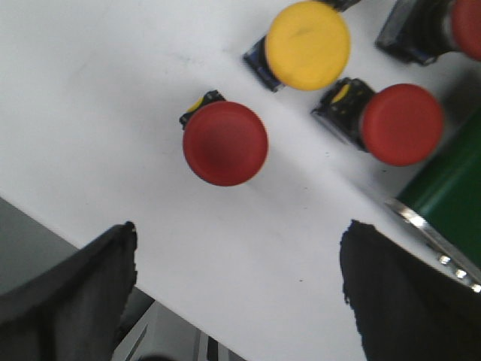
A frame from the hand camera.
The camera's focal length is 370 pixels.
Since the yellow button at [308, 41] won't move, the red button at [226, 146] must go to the right in the image to meet it.
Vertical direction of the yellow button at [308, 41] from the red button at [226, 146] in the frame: up
